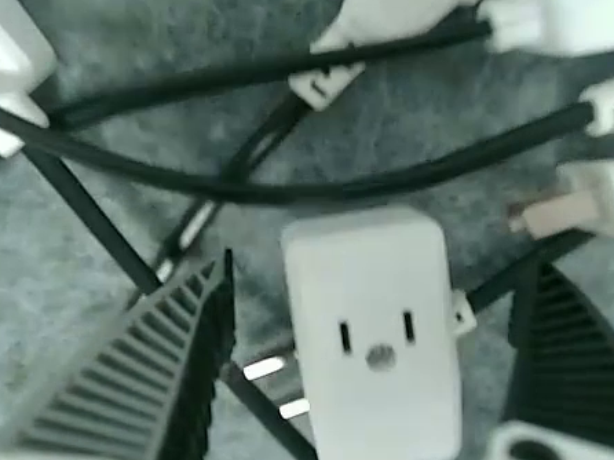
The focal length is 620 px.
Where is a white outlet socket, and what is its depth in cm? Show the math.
Pixel: (371, 332)
Endpoints: (299, 361), (455, 341)
Size in the image = √((455 − 299)² + (361 − 341)²) = 157 px
True size ≈ 2.9 cm
Depth = focal length × true size ÷ size in the image = 620 × 2.9 ÷ 157 = 11.5 cm
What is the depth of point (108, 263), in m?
0.148
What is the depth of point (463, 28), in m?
0.120
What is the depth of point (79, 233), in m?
0.146
